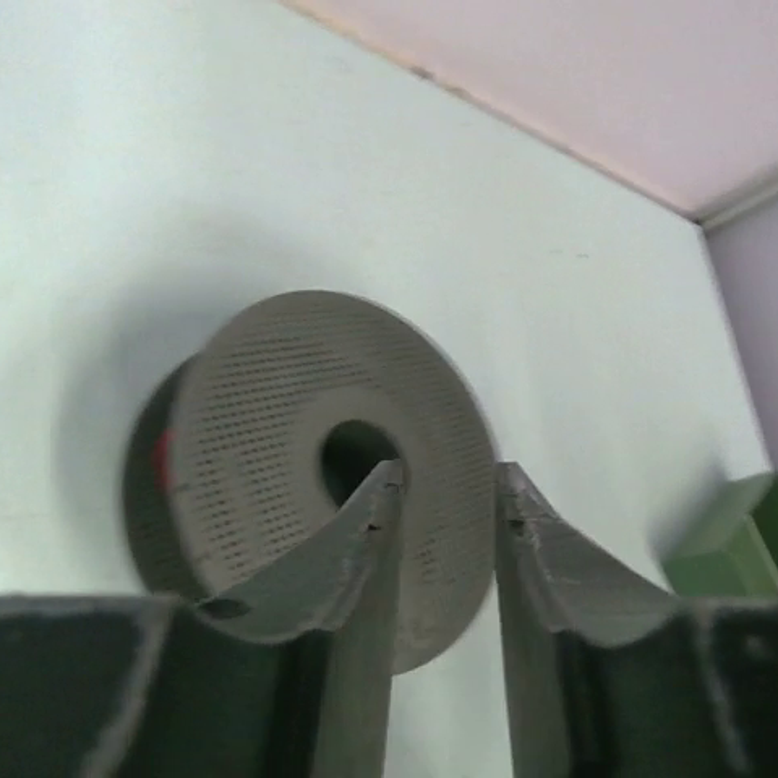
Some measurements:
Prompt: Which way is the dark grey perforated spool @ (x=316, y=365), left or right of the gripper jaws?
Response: left

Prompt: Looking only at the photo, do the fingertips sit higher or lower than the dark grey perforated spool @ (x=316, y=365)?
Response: lower

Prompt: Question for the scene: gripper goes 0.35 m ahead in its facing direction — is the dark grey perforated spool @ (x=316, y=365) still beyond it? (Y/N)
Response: N

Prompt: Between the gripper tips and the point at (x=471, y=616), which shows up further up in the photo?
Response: the gripper tips

